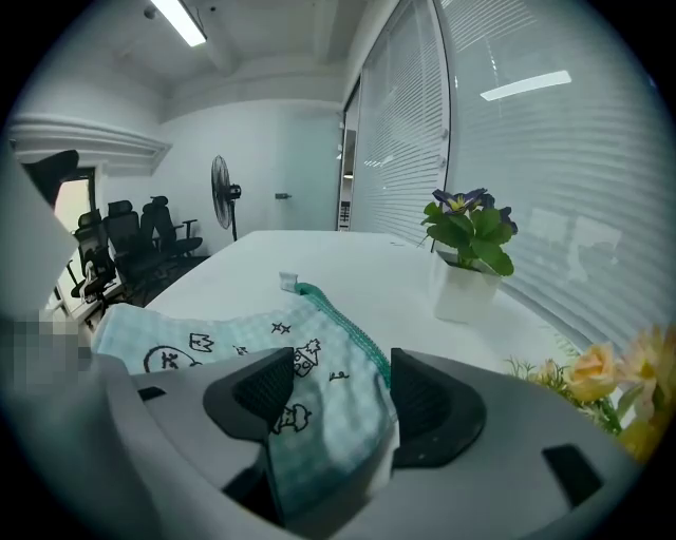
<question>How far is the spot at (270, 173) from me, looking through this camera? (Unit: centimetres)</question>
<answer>Estimated at 186.3 cm.</answer>
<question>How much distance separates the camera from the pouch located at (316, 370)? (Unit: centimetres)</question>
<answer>It's 9.6 cm away.</answer>
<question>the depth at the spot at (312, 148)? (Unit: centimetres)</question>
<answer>Close to 181.5 cm.</answer>
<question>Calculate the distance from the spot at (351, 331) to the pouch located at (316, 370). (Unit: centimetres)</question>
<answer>It's about 4.2 cm.</answer>
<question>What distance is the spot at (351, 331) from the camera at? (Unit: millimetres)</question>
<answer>The camera is 126 mm from the spot at (351, 331).</answer>
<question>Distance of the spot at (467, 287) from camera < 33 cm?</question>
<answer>yes</answer>
